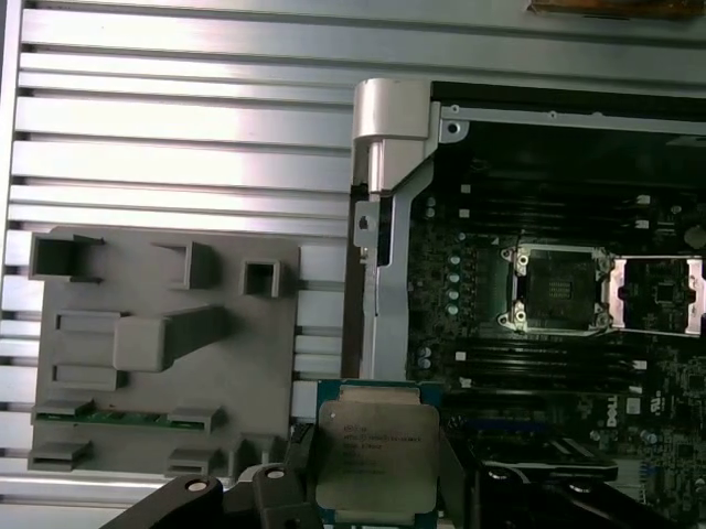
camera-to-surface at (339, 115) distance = 15 inches
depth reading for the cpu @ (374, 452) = 6 inches
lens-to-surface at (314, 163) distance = 15 inches
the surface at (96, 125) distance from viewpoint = 15 inches
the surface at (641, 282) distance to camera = 15 inches
